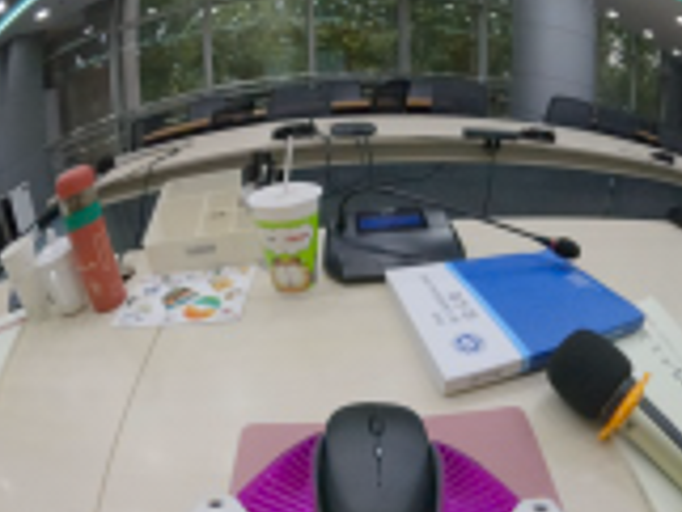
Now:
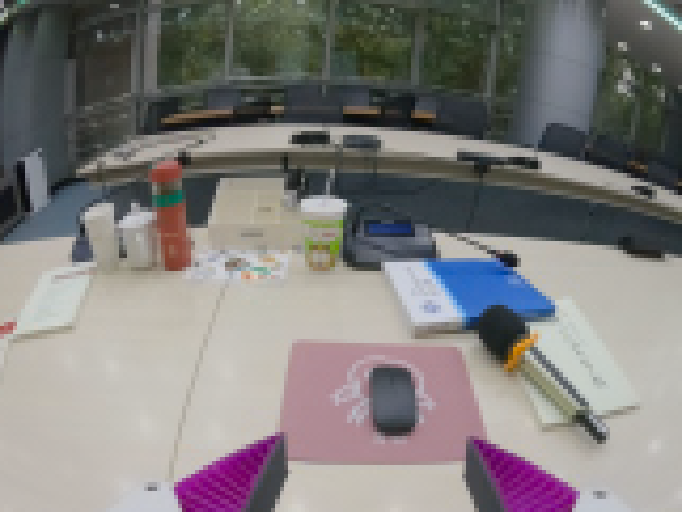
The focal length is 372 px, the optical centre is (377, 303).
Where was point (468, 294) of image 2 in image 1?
[520, 311]
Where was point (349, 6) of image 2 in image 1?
[329, 4]
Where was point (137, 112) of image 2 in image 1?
[121, 132]
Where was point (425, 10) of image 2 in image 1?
out of view
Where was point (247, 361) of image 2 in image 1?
[173, 466]
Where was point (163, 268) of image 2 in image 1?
[92, 311]
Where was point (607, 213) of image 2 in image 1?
[622, 187]
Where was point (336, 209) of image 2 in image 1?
[303, 198]
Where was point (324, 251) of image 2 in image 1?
[292, 265]
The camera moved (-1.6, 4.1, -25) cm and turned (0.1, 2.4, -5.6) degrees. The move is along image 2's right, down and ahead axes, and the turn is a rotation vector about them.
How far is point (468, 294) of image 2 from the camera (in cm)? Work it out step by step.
In image 1: (520, 311)
Lens distortion: too large to triangulate
Estimated depth ≈ 66.9 cm
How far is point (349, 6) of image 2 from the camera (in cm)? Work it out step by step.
In image 1: (329, 4)
Lens distortion: too large to triangulate
Estimated depth ≈ 391.5 cm
